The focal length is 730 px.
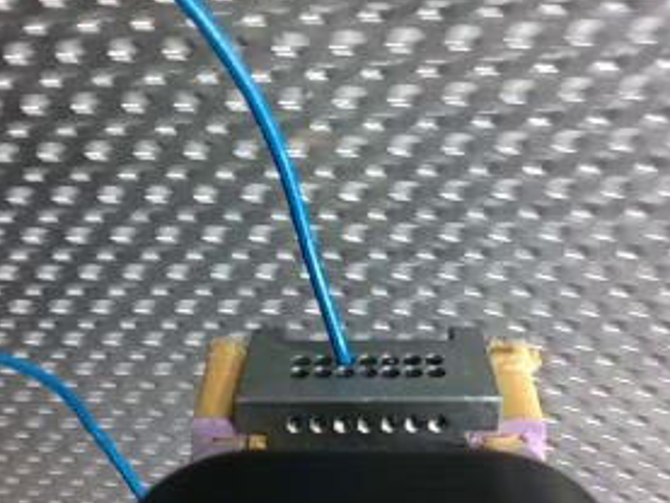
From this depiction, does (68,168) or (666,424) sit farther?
(666,424)

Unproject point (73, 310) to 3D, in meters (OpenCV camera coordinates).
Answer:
(-0.121, 0.028, 0.344)

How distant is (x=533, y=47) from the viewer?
0.246 m

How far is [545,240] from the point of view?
0.949ft

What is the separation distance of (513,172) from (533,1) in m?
0.064

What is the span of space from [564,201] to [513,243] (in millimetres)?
26

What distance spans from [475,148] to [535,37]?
0.149 feet

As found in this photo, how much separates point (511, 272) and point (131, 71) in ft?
0.552

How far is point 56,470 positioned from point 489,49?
0.333m

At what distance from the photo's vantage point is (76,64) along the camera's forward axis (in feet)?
0.890

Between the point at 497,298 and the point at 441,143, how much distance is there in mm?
78

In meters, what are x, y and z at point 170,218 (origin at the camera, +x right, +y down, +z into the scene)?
(-0.068, -0.014, 0.306)

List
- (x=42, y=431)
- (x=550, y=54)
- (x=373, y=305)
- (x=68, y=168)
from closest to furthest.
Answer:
(x=550, y=54)
(x=68, y=168)
(x=373, y=305)
(x=42, y=431)

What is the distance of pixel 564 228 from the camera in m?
0.285

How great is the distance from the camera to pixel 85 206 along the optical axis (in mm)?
309

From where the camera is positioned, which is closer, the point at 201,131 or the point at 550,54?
the point at 550,54

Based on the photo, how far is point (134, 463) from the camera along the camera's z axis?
40.6 centimetres

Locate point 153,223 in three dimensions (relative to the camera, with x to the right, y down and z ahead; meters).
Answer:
(-0.076, -0.012, 0.309)

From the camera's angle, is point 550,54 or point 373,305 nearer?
point 550,54

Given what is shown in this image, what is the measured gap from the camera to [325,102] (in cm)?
26.7

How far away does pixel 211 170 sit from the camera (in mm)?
290

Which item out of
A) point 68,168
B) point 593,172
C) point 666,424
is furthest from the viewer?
point 666,424

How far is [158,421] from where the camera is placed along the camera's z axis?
38.4cm
